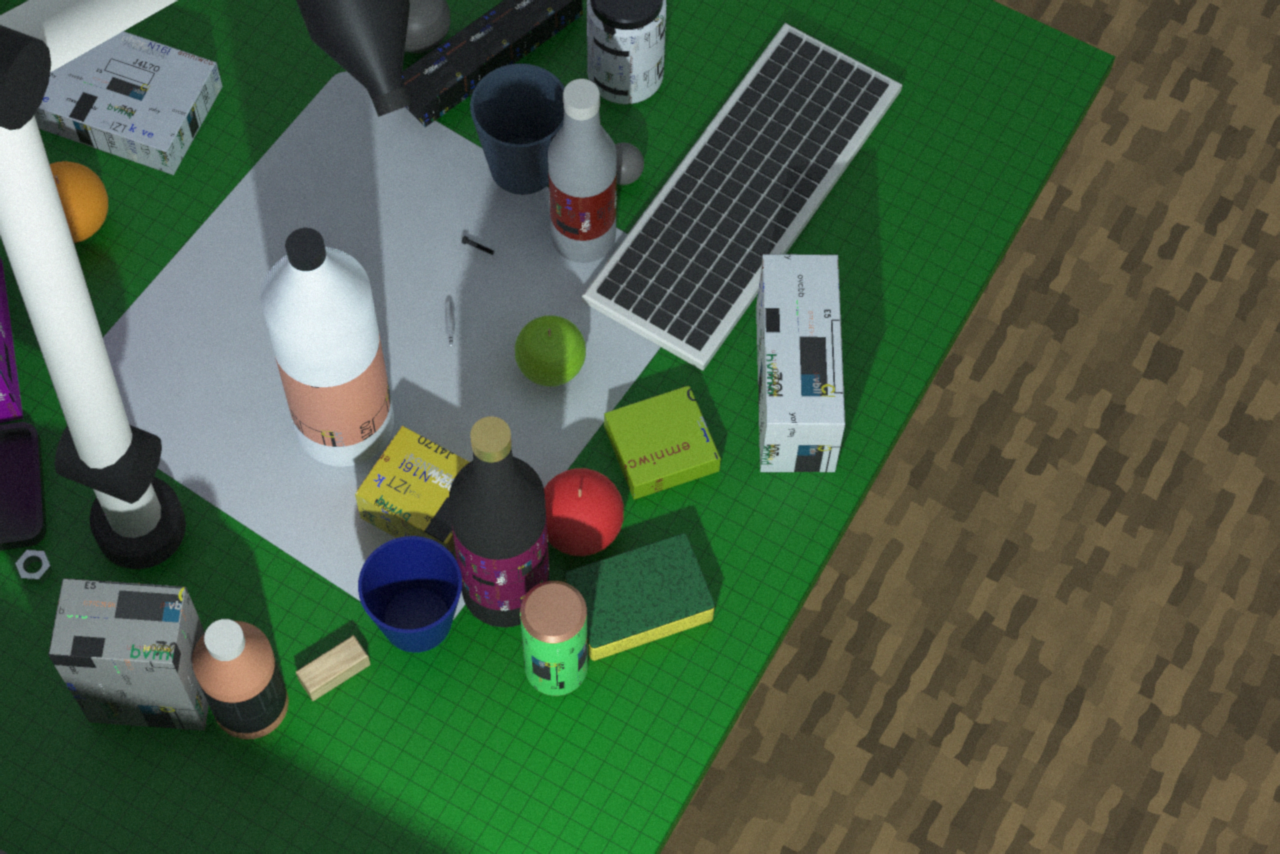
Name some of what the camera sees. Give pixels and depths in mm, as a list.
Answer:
- sponge (642, 595): 1983 mm

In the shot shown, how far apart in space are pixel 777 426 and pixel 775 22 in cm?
48.9

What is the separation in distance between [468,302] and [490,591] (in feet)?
1.07

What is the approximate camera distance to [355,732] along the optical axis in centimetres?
196.4

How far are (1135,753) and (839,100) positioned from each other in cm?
97.5

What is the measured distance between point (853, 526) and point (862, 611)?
11.2 cm

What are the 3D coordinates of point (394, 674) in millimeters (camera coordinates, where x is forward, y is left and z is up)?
(1986, 207, -209)

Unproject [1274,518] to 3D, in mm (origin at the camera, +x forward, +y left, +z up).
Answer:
(2916, -786, -113)

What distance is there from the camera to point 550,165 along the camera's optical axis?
2.05 metres

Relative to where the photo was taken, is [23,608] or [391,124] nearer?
[23,608]

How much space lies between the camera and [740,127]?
2212 mm

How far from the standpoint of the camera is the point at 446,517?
1991 millimetres

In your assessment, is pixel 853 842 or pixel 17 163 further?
pixel 853 842

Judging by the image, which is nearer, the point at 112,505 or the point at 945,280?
the point at 112,505

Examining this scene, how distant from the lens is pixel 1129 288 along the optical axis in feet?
10.02

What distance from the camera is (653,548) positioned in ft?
6.57

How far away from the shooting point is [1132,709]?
2.80 meters

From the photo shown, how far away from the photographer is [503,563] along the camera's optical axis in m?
1.88
